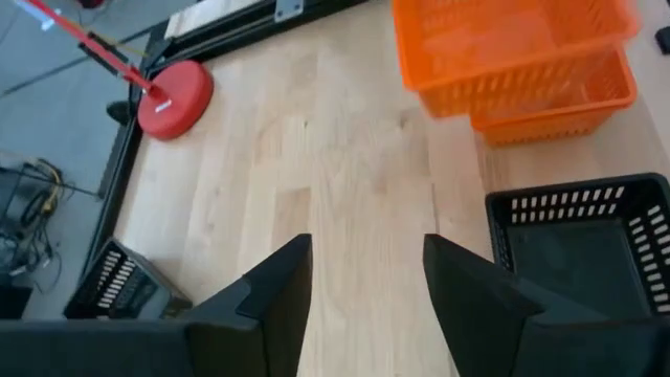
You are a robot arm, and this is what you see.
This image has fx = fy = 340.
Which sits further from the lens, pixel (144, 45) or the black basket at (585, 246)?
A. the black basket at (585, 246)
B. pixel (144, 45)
B. pixel (144, 45)
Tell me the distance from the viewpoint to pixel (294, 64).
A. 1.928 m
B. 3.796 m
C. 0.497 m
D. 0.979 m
C. 0.497 m
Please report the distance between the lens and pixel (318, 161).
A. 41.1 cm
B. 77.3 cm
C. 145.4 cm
A. 41.1 cm
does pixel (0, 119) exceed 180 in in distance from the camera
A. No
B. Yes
A. No
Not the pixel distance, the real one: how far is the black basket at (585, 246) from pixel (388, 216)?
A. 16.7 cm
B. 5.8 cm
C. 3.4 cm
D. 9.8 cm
A. 16.7 cm
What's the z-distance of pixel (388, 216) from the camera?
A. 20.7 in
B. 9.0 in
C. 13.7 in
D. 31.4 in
C. 13.7 in
